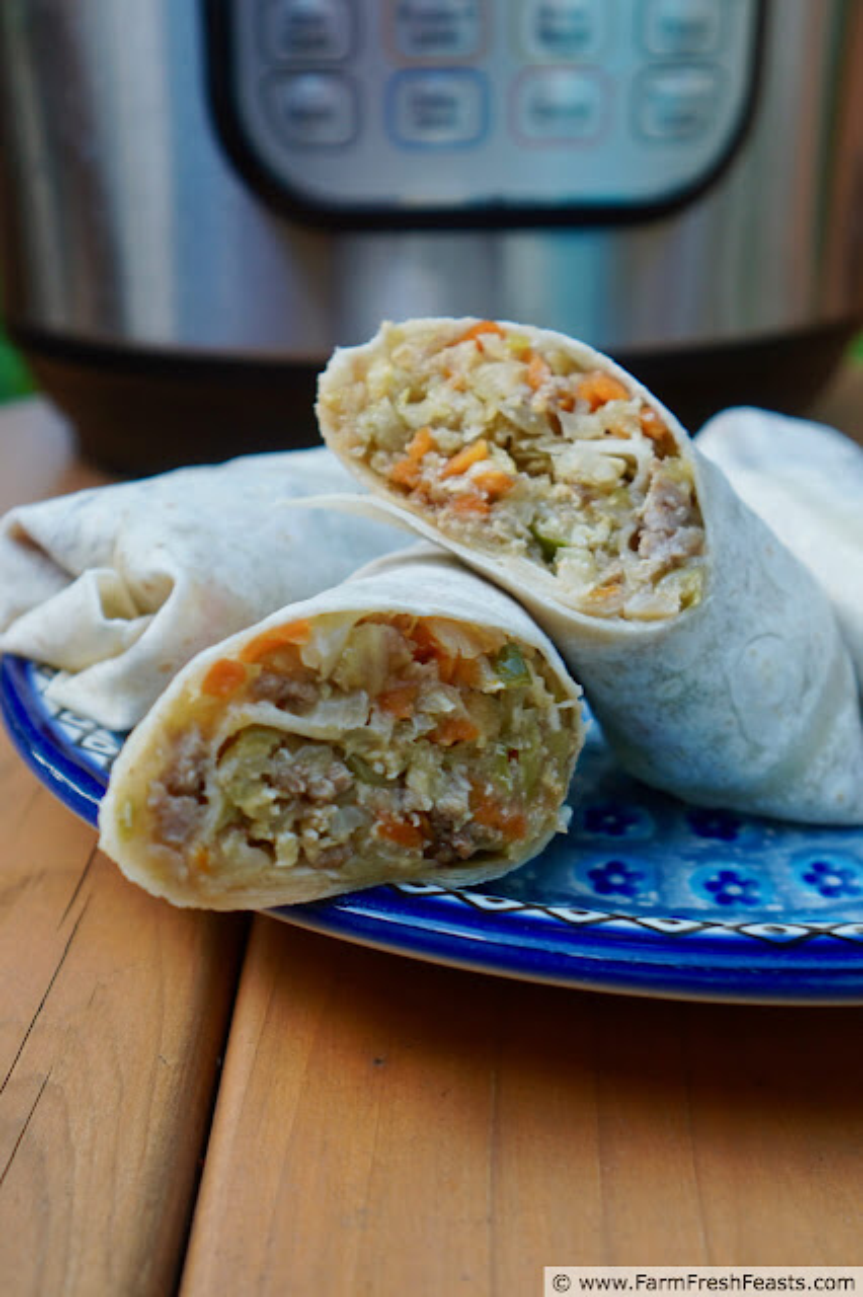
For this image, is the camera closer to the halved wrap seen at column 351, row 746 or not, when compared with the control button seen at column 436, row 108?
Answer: yes
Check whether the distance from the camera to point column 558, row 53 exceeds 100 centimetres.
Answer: no
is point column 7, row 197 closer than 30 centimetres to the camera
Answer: no
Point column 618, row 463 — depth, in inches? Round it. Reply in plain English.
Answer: Point column 618, row 463 is at a depth of 14 inches.
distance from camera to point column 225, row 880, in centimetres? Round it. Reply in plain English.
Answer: The camera sees point column 225, row 880 at a depth of 31 centimetres.
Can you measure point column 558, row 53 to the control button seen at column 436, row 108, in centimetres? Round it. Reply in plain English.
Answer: The segment joining point column 558, row 53 and the control button seen at column 436, row 108 has a length of 3 centimetres.
